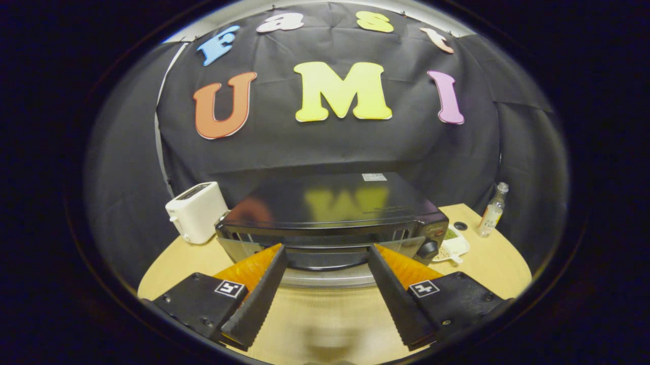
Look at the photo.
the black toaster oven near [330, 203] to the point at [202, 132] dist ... 26.8 in
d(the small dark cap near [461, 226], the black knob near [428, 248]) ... 14.6 in
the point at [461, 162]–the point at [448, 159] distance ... 4.0 in
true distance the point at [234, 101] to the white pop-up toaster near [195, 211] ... 20.0 in
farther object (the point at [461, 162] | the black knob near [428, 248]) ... The point at [461, 162]
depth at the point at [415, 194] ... 10.7 in
